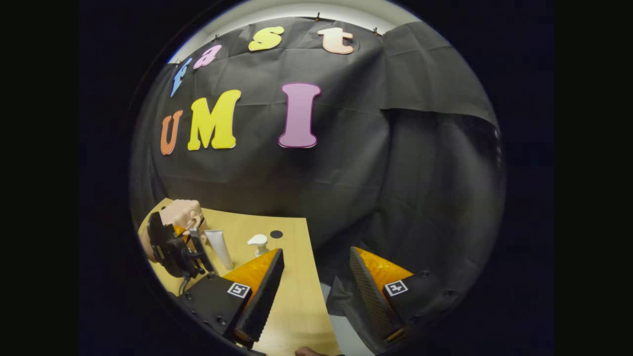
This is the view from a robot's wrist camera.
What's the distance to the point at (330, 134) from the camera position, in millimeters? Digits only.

688

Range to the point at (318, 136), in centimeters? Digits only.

68.2

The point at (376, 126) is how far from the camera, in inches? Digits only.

27.7

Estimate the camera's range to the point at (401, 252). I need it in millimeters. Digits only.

661

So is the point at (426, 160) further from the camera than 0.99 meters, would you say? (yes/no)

No.

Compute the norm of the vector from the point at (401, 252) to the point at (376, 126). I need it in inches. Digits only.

28.2

